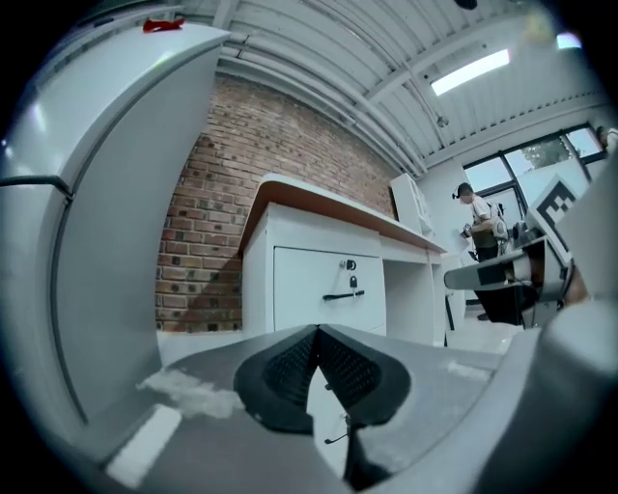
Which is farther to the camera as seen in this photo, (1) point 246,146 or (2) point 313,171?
(2) point 313,171

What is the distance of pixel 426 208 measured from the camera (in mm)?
1858

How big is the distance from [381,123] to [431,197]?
63.19 inches

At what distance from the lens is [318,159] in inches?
44.42

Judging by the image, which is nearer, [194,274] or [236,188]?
[194,274]

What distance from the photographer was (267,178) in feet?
0.631

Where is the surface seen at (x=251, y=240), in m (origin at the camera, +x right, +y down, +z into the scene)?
(-0.177, -0.031, 0.399)

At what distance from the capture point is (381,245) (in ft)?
1.425

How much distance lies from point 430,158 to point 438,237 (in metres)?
1.606

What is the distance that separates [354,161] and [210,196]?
1491 mm

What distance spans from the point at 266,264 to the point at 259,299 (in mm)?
78

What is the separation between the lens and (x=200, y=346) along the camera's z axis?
0.472 metres

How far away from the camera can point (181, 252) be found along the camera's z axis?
53.1 centimetres

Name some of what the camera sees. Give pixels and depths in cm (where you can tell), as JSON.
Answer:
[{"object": "top drawer", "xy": [324, 288], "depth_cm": 27.5}, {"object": "person", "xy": [477, 210]}]

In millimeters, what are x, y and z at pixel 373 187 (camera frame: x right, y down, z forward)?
(701, -750, 1558)

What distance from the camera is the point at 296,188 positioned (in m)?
0.213

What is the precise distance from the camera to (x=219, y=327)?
0.563 metres

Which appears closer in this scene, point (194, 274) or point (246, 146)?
point (194, 274)
